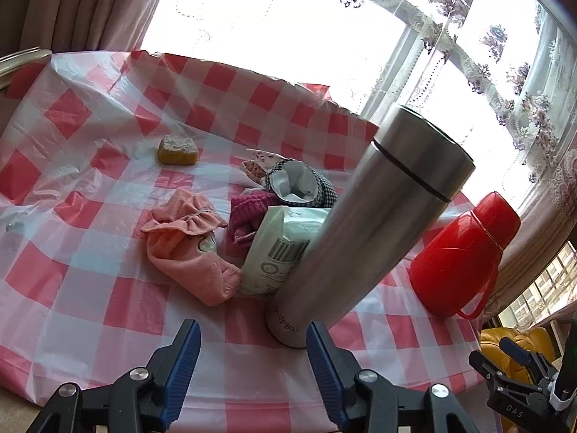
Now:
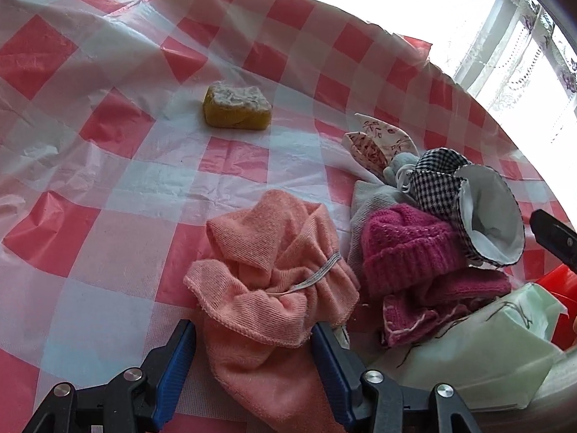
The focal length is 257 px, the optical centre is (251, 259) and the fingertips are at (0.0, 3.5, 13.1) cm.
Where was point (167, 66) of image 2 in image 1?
[137, 126]
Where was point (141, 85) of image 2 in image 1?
[123, 138]
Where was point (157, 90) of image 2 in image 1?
[132, 141]
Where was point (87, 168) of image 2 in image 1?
[94, 182]
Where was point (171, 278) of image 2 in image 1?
[139, 229]
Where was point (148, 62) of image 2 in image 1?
[127, 124]
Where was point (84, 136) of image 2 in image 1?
[92, 164]
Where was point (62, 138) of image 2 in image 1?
[81, 164]
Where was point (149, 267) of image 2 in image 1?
[128, 226]
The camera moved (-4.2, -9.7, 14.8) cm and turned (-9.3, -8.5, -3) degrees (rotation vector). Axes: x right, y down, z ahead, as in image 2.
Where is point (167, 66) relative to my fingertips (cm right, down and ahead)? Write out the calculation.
Same point in image 1: (137, 126)
Lens distortion: too large to triangulate
Depth by eye ≈ 18.7 cm
Right of the camera ≈ -8.2 cm
Down from the camera ≈ -18.6 cm
From the fingertips = (right, down, depth) − fingertips = (-8.2, -18.6, 18.7) − (0.0, 3.5, 13.1) = (-8.2, -22.1, 5.6) cm
Between the fingers? no
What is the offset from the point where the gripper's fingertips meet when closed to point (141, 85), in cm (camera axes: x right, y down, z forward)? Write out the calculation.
Same point in image 1: (123, 138)
Lens distortion: too large to triangulate
Depth by eye ≈ 18.0 cm
Right of the camera ≈ -10.1 cm
Down from the camera ≈ -16.0 cm
From the fingertips = (right, down, depth) − fingertips = (-10.1, -16.0, 18.0) − (0.0, 3.5, 13.1) = (-10.1, -19.5, 4.9) cm
Between the fingers? no
